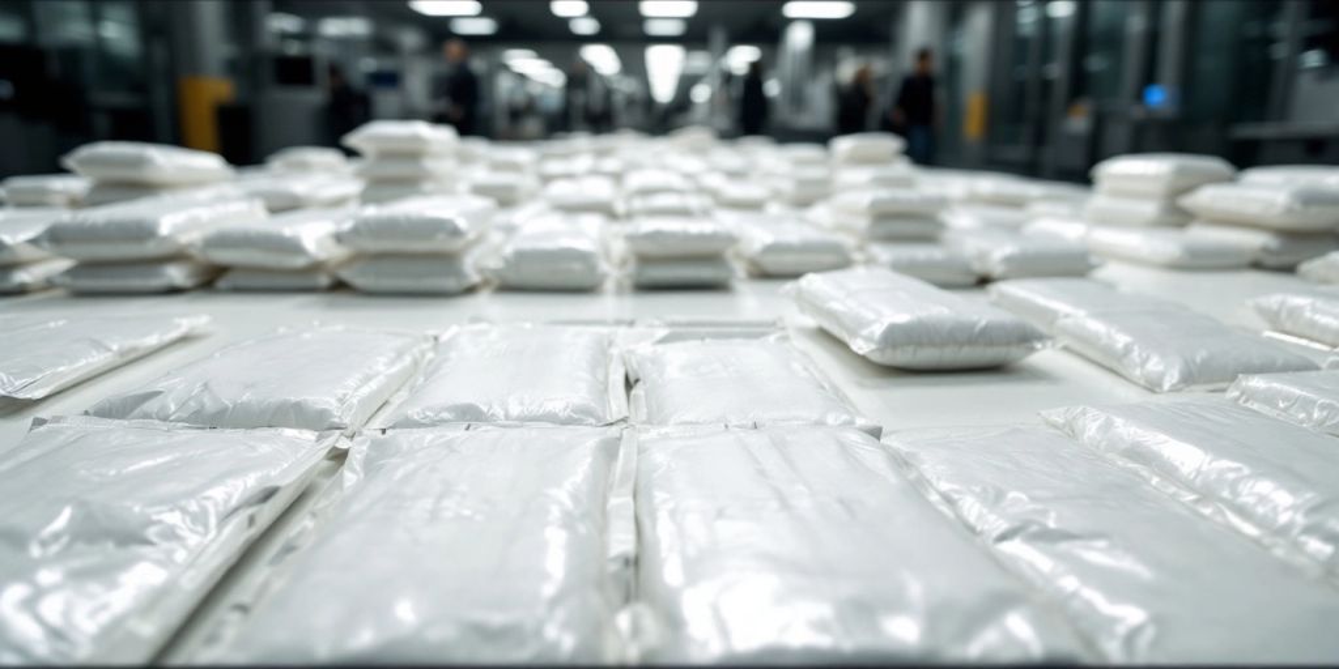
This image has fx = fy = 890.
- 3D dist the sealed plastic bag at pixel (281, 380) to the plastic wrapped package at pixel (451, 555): 26.6 centimetres.
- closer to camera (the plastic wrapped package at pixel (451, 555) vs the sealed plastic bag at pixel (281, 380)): The plastic wrapped package.
